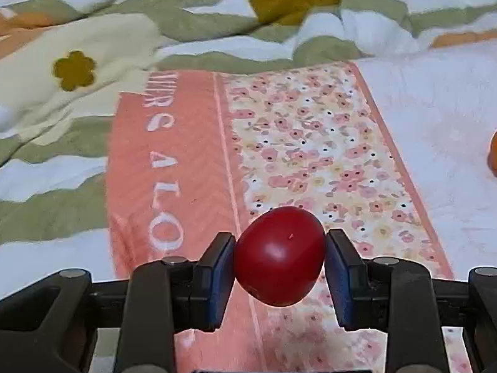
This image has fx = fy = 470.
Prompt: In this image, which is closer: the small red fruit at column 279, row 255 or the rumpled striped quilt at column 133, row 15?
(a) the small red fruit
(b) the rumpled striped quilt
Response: a

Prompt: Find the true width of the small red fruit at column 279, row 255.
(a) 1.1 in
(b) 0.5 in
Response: a

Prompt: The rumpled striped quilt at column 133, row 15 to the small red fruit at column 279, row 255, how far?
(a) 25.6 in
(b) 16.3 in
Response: a

